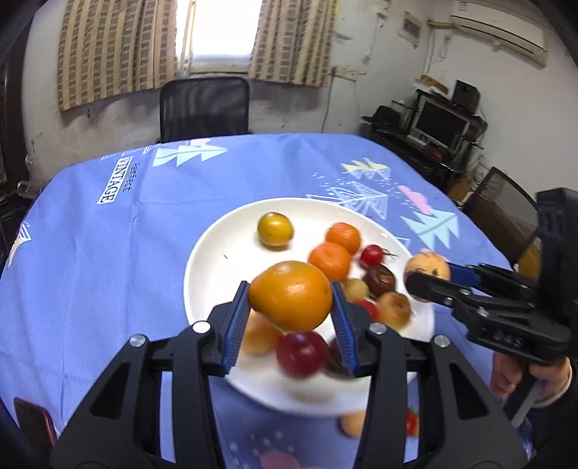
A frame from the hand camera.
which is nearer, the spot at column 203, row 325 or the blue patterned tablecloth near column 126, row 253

The spot at column 203, row 325 is closest.

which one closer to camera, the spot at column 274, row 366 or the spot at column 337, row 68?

The spot at column 274, row 366 is the nearer one.

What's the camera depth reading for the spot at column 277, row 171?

About 16.0 inches from the camera.

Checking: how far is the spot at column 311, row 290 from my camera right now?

3.8 inches from the camera.

